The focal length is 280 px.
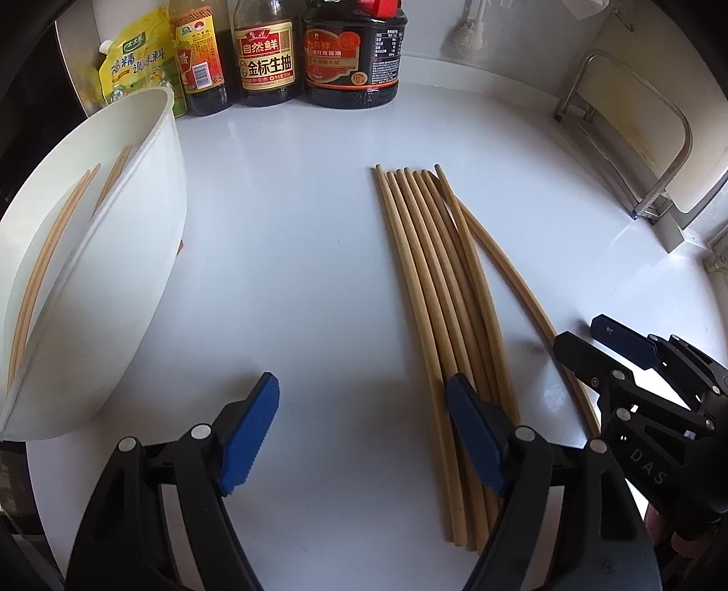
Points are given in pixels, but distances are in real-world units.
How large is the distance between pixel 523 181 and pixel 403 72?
0.215 m

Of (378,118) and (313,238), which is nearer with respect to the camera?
(313,238)

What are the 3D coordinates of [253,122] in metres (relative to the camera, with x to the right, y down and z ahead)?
(-0.108, -0.179, 0.215)

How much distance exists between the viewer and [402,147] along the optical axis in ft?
0.663

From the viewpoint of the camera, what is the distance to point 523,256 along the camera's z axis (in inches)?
6.45

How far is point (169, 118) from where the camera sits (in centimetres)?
9.4

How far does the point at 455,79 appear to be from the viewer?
0.874 ft

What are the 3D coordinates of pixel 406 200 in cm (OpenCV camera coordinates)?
(2.8, -6.7, 17.0)

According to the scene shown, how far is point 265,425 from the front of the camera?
9.5 centimetres

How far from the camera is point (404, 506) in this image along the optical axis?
101 mm

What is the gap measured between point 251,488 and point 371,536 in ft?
0.194

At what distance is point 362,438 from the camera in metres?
0.115

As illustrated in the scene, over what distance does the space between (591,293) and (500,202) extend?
10.0 cm

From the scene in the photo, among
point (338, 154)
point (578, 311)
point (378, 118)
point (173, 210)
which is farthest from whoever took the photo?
point (378, 118)

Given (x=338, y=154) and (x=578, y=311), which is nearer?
(x=578, y=311)

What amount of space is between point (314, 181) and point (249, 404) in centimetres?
15.1

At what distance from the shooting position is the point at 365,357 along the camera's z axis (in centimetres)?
13.1

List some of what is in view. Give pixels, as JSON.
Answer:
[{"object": "white holder", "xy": [95, 254]}, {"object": "yellow seasoning pouch", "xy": [136, 63]}]
